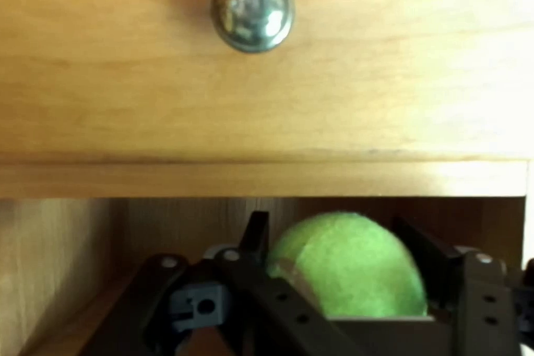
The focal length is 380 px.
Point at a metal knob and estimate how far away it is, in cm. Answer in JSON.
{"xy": [252, 24], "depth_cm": 9.6}
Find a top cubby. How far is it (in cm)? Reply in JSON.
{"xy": [38, 261], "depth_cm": 16.8}
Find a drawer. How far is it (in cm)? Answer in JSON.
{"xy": [255, 109], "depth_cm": 11.5}
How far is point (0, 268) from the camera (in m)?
0.144
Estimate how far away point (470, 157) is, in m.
0.120
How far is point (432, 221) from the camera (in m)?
0.218
